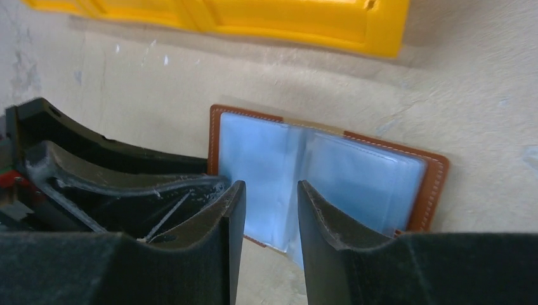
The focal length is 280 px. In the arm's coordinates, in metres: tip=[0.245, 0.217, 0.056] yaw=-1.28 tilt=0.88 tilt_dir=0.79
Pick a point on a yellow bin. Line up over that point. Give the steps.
Yellow bin: pixel (355, 25)
Where the gripper would land: (301, 172)
Gap right in the image ~ 0.041 m
Gap up in the image ~ 0.078 m
Image right, in the arm's axes = (cos(yaw), sin(yaw)) = (cos(-1.28), sin(-1.28)) = (0.287, -0.958)
Image up, in the arm's axes = (-sin(yaw), cos(yaw)) = (0.958, 0.287)
Move = gap right * image right + gap up * image up = 0.041 * (0.287, -0.958) + 0.078 * (0.958, 0.287) = (0.086, -0.017) m
New position = tip + move = (0.245, 0.217) + (0.086, -0.017) = (0.331, 0.200) m
Length of the move = sqrt(0.086**2 + (-0.017)**2) = 0.088 m
Already lined up (within 0.02 m)? 0.088 >= 0.02, so no
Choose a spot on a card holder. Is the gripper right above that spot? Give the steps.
Card holder: pixel (271, 150)
Where the gripper would land: (301, 172)
Gap right in the image ~ -0.021 m
Gap up in the image ~ 0.014 m
Image right, in the arm's axes = (cos(yaw), sin(yaw)) = (cos(-1.28), sin(-1.28)) = (0.287, -0.958)
Image up, in the arm's axes = (-sin(yaw), cos(yaw)) = (0.958, 0.287)
Move = gap right * image right + gap up * image up = -0.021 * (0.287, -0.958) + 0.014 * (0.958, 0.287) = (0.007, 0.024) m
New position = tip + move = (0.245, 0.217) + (0.007, 0.024) = (0.252, 0.241) m
Length of the move = sqrt(0.007**2 + 0.024**2) = 0.025 m
Lined up (within 0.02 m)? 0.025 >= 0.02, so no
